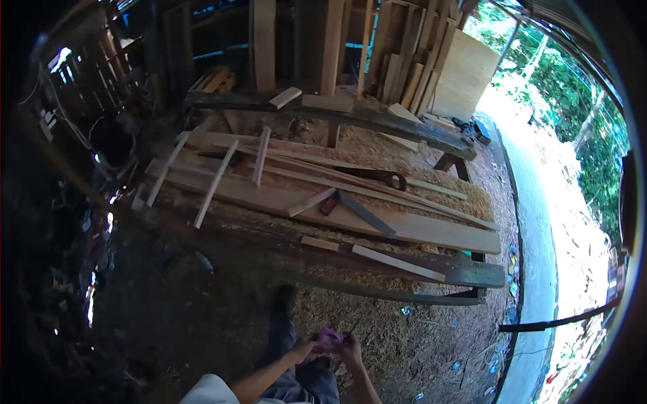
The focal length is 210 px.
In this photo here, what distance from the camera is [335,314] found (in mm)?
1181

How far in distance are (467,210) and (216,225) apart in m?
1.233

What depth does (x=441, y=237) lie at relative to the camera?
81.6 cm

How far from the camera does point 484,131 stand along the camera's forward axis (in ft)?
7.131

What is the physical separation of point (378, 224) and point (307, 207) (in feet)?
0.977

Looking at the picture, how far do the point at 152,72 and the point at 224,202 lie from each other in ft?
9.587

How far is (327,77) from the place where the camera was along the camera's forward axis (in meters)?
1.730

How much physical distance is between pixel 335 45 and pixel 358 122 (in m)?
0.943

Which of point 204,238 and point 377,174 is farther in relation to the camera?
point 204,238

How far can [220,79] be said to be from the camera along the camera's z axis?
1.820m

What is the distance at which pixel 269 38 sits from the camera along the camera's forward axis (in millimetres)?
1470

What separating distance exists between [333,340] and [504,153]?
3.411 metres

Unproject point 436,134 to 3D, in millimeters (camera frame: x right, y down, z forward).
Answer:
(779, -450, 1160)

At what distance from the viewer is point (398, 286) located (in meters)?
1.222

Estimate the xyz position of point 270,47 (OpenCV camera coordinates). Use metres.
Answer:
(-0.460, -1.491, 1.555)

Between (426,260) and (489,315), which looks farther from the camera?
(489,315)

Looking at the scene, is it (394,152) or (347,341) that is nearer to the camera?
(347,341)

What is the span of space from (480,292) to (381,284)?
638 mm

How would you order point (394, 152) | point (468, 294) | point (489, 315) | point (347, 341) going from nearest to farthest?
point (347, 341), point (468, 294), point (489, 315), point (394, 152)

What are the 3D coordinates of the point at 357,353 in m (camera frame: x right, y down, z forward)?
(0.107, 0.412, 0.449)

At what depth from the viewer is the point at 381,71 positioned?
180.1 cm

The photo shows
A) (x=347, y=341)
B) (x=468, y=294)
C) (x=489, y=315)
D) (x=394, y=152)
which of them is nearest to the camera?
(x=347, y=341)

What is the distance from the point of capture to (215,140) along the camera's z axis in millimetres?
1000
